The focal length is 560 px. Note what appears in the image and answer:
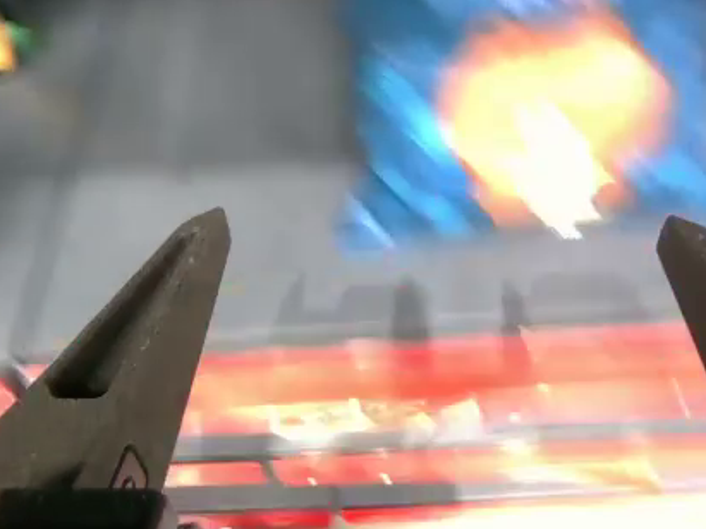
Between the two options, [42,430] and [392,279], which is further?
[392,279]

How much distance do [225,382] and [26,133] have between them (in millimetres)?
240

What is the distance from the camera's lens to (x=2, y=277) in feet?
1.151

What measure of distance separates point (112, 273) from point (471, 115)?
22.2cm

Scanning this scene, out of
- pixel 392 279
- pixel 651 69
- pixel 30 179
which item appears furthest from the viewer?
pixel 30 179

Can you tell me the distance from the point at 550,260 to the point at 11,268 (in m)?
0.313

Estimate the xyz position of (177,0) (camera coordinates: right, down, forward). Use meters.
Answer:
(-0.134, -0.205, 0.443)

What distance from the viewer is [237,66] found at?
0.403 meters

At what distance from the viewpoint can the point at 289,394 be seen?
0.308 m

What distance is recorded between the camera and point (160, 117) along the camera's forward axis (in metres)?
0.392

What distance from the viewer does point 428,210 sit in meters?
0.288

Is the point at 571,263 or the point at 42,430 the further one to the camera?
the point at 571,263

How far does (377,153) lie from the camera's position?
0.921 feet

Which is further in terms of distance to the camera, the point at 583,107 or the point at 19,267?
the point at 19,267

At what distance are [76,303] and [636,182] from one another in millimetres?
316

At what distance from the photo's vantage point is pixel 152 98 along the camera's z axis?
0.402 metres

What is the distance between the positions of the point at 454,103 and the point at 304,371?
156 millimetres

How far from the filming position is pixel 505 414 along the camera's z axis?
0.288 meters

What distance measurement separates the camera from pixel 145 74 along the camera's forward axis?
414 mm

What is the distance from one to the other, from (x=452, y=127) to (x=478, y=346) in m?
0.110

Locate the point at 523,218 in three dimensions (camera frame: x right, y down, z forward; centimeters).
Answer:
(9.3, -2.5, 29.9)

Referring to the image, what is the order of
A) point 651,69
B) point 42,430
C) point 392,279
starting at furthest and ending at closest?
point 392,279, point 651,69, point 42,430

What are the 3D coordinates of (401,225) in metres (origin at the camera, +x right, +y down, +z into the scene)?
(0.028, -0.022, 0.311)
